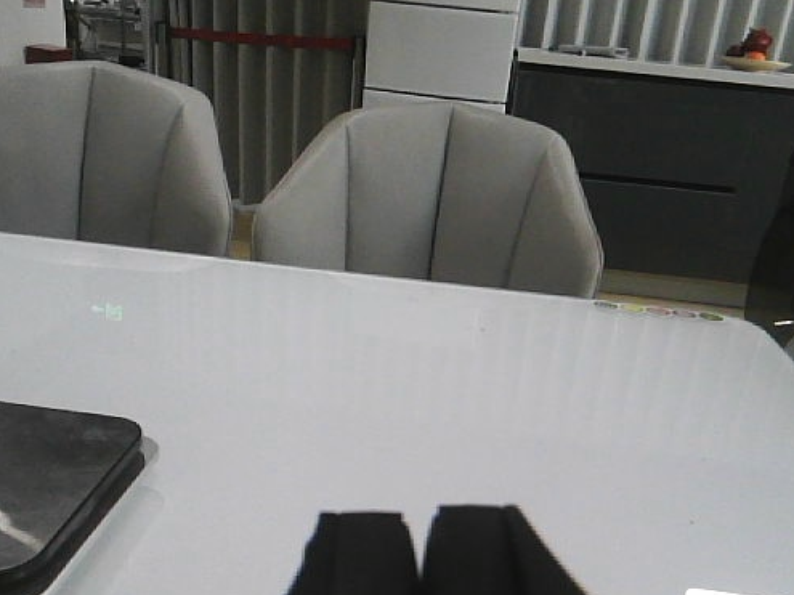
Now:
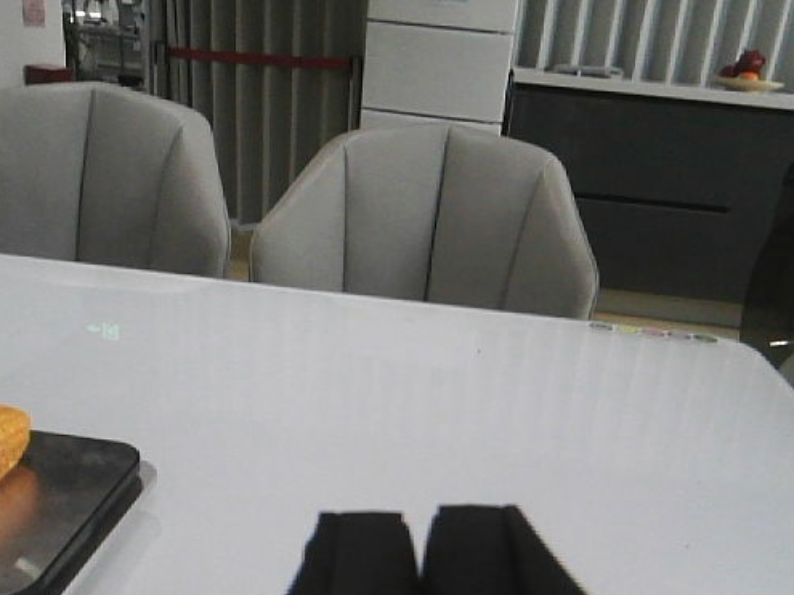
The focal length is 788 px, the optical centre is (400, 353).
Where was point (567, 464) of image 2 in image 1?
[569, 441]
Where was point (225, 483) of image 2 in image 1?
[227, 459]
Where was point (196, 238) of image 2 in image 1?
[198, 217]
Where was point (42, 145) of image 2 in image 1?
[43, 123]
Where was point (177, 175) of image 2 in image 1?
[178, 154]
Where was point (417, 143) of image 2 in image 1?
[420, 122]
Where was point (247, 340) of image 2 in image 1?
[250, 319]
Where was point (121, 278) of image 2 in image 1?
[122, 257]
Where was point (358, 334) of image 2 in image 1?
[361, 313]
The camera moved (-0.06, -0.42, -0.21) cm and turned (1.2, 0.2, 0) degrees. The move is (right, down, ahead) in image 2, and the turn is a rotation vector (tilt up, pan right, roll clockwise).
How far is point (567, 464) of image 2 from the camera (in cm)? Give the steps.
In image 1: (569, 441)
Lens distortion: small
Corrected for the turn = (569, 441) rotated by (-1.2, -0.2, 0) degrees = (567, 458)
Disparity in y = 458 - 464 = -6 px, too small to triangulate
Depth ≈ 57.5 cm
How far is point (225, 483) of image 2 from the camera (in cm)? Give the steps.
In image 1: (227, 459)
Lens distortion: small
Corrected for the turn = (227, 459) rotated by (-1.2, -0.2, 0) degrees = (224, 476)
Disparity in y = 476 - 483 = -7 px, too small to triangulate
Depth ≈ 50.6 cm
